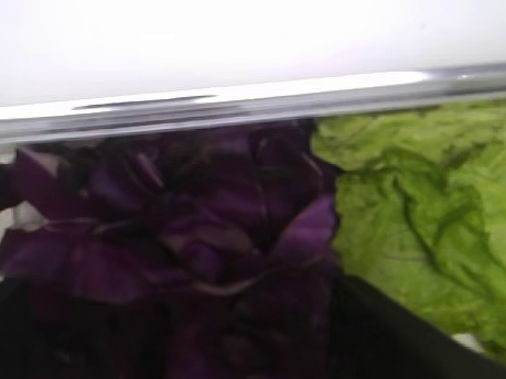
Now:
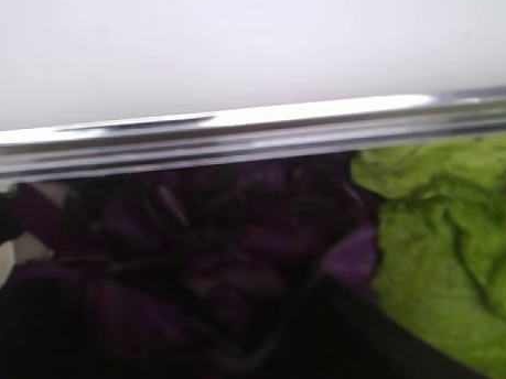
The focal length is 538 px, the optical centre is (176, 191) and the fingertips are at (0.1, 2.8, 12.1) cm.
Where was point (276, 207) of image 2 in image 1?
[243, 174]
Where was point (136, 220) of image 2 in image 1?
[119, 185]
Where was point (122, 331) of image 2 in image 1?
[107, 284]
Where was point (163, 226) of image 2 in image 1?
[143, 190]
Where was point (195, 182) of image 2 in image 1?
[171, 150]
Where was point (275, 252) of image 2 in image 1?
[243, 215]
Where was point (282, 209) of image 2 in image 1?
[248, 176]
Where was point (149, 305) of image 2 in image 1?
[130, 260]
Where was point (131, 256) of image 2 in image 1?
[115, 218]
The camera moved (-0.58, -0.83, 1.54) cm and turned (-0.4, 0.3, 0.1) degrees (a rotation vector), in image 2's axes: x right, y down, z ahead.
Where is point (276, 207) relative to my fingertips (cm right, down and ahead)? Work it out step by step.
Same point in image 1: (243, 174)
Lens distortion: small
Corrected for the turn = (243, 174) rotated by (0.4, -0.3, -0.1) degrees = (240, 170)
Shift in y = 170 - 207 = -37 px
Pixels from centre = 170 - 191 = -21 px
Depth = (focal length · move down - pixels from centre · move ahead) / shift = (538 · (-0.83) - (-21) · 1.54) / (-37) = (-446.54 - (-32.34)) / (-37) = -414.2 / (-37) = 11.2 cm
Right of the camera = (x - centre x) · depth / focal length = (276 - 176) · 11.2 / 538 = 2.1 cm
Down from the camera = (y - centre y) · depth / focal length = (207 - 191) · 11.2 / 538 = 0.3 cm
From the fingertips = (right, down, depth) - fingertips = (2.1, 0.3, 11.2) - (0.1, 2.8, 12.1) = (2.0, -2.5, -0.9) cm
Between the fingers? no
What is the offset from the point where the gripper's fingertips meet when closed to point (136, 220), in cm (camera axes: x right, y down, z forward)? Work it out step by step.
Same point in image 1: (119, 185)
Lens distortion: small
Corrected for the turn = (119, 185) rotated by (0.4, -0.3, -0.1) degrees = (116, 181)
Shift in y = 181 - 220 = -39 px
Pixels from centre = 181 - 191 = -10 px
Depth = (focal length · move down - pixels from centre · move ahead) / shift = (538 · (-0.83) - (-10) · 1.54) / (-39) = (-446.54 - (-15.4)) / (-39) = -431.14 / (-39) = 11.1 cm
Right of the camera = (x - centre x) · depth / focal length = (136 - 176) · 11.1 / 538 = -0.8 cm
Down from the camera = (y - centre y) · depth / focal length = (220 - 191) · 11.1 / 538 = 0.6 cm
From the fingertips = (right, down, depth) - fingertips = (-0.8, 0.6, 11.1) - (0.1, 2.8, 12.1) = (-0.9, -2.2, -1.0) cm
Between the fingers? no
